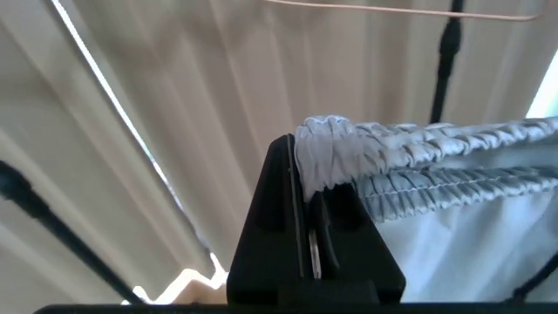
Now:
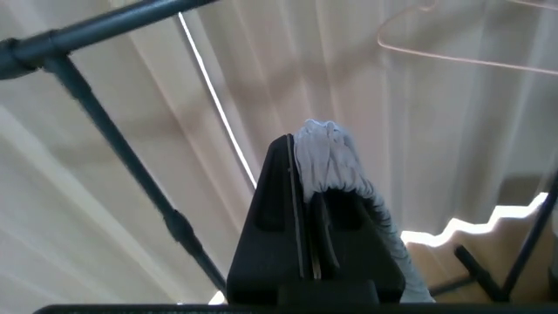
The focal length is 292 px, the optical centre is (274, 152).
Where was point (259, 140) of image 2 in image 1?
[147, 105]
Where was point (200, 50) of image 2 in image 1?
out of view
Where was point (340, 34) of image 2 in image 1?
out of view
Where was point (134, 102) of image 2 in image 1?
out of view
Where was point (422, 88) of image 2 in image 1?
[317, 55]
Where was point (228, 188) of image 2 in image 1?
[122, 162]
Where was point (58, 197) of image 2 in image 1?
out of view
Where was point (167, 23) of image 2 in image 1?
out of view
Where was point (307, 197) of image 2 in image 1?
on the gripper
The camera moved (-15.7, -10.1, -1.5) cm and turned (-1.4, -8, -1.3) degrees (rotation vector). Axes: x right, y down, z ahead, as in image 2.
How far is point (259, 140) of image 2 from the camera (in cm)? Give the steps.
Same point in image 1: (147, 105)
Lens distortion: small
With the camera's turn undone = (147, 105) rotated by (1.4, 8, 1.3) degrees = (194, 98)
Parallax in x = 194 - 259 = -65 px
Pixels from centre = 194 - 274 = -80 px
Depth = (focal length * move right - pixels from centre * move ahead) / parallax = (292 * (-15.7) - (-80) * (-1.5)) / (-65) = (-4584.4 - 120) / (-65) = -4704.4 / (-65) = 72.4 cm
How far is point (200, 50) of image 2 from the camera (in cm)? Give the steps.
Same point in image 1: out of view, so can't triangulate
Depth by eye ~ 54.8 cm
